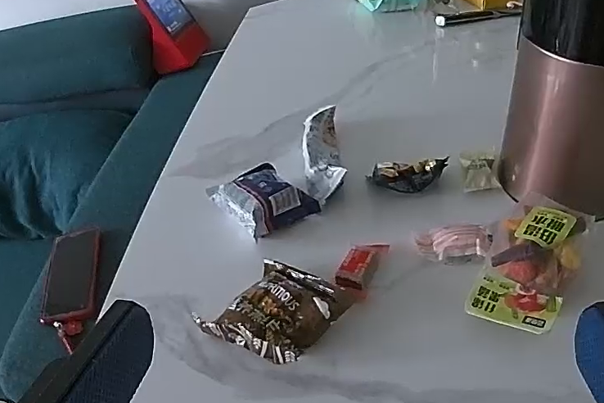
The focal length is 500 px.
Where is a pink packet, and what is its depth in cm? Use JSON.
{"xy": [448, 242], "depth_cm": 43.0}
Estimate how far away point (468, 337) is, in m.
0.36
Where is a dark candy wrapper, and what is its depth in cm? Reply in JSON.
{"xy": [408, 173], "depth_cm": 49.0}
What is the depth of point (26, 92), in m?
1.05
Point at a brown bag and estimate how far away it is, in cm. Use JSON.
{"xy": [270, 314], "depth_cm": 36.1}
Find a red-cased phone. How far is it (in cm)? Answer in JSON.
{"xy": [73, 273], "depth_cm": 57.1}
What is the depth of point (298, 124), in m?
0.63
